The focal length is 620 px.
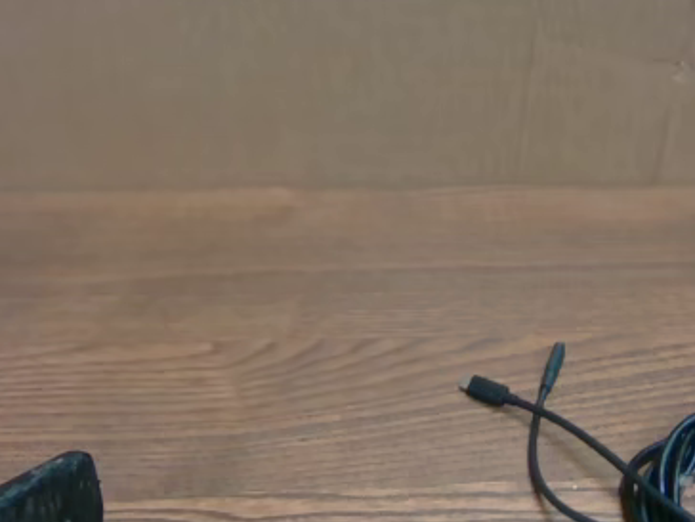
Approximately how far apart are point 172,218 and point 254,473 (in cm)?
31.1

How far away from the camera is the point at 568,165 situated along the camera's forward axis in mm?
603

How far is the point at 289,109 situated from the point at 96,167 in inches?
7.57

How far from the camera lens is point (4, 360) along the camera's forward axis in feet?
1.310

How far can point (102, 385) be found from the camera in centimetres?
37.5

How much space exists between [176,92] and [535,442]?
439mm

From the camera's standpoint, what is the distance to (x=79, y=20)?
0.551 m

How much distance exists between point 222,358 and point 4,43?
1.207ft

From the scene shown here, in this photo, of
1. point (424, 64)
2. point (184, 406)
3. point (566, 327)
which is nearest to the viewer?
point (184, 406)

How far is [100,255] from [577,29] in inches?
17.78

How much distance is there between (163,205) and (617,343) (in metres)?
0.413

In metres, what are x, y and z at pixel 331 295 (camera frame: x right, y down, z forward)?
(-0.011, 0.025, 0.449)

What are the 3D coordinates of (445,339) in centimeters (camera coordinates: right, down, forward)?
(6.4, 5.1, 39.7)

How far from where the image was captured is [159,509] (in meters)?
0.296

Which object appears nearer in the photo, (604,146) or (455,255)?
(455,255)

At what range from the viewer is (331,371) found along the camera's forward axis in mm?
375

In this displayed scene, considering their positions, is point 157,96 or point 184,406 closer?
point 184,406

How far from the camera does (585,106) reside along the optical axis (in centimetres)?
57.5

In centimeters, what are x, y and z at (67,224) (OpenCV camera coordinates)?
(-24.1, -3.1, 56.4)

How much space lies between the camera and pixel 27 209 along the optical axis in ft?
1.955

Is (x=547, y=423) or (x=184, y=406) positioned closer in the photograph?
(x=547, y=423)

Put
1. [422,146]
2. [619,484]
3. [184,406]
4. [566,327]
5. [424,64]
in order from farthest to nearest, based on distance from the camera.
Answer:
[422,146] > [424,64] > [566,327] > [184,406] > [619,484]

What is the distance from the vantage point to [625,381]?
0.354m
